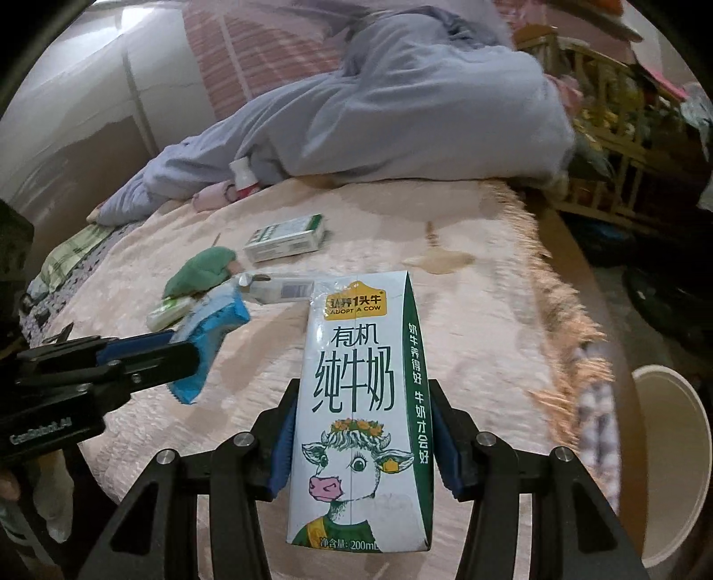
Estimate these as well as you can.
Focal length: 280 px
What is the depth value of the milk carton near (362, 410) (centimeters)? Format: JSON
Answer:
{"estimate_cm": 8.7}
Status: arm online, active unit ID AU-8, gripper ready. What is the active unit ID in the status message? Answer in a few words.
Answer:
AU-8
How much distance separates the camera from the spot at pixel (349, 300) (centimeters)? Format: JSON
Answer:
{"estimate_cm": 11.7}
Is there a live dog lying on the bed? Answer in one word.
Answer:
No
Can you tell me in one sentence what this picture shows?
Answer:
Black robot grippers are working over a bed with a cream fringed cover, one holding a carton and another a blue packet, with a bundled grey-blue quilt behind them.
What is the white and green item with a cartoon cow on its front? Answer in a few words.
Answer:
A carton of milk
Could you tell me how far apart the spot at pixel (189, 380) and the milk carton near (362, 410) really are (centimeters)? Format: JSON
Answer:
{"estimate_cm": 9.6}
